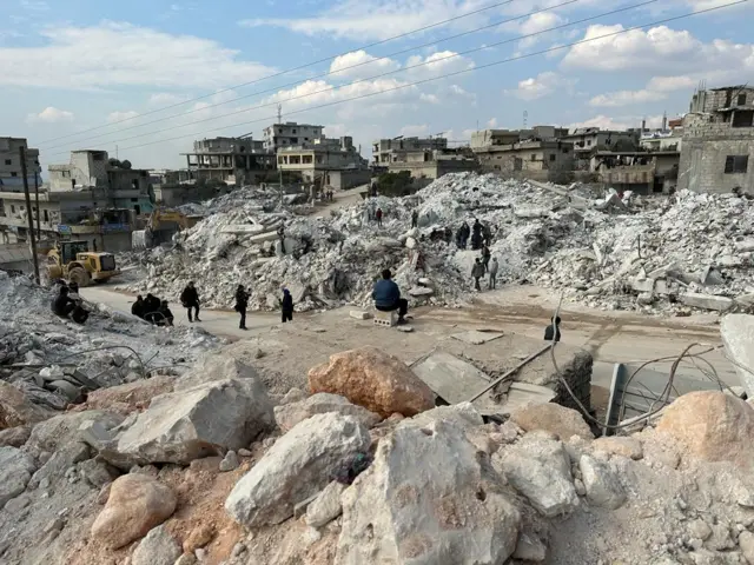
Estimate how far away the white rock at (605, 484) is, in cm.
267.8
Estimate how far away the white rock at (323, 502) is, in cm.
247.9
